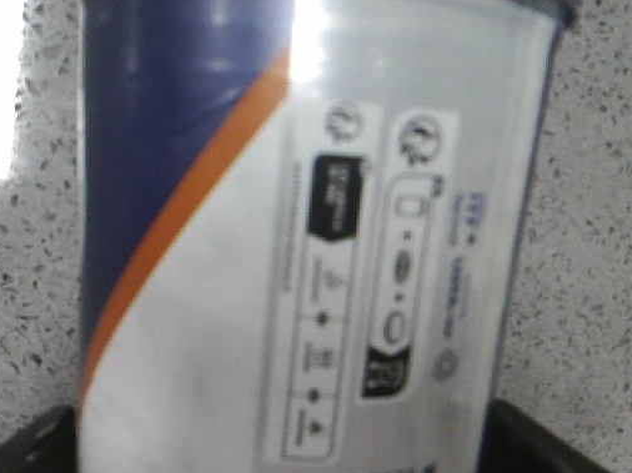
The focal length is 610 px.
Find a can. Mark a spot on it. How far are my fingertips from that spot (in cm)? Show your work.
Where the fingertips would meet: pixel (294, 451), depth: about 11.7 cm
Can: pixel (305, 166), depth: about 7.7 cm
Forward = object depth - fingertip depth = 7.7 - 11.7 = -4.0 cm
Right of the fingertips: about 0.0 cm
Down from the fingertips: about -4.6 cm
Straight-line distance = sqrt(forward^2 + right^2 + down^2) = sqrt((-4.0)^2 + 0.0^2 + (-4.6)^2) = 6.1 cm
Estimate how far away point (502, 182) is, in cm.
7.9
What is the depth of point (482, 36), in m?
0.075
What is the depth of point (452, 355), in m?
0.081
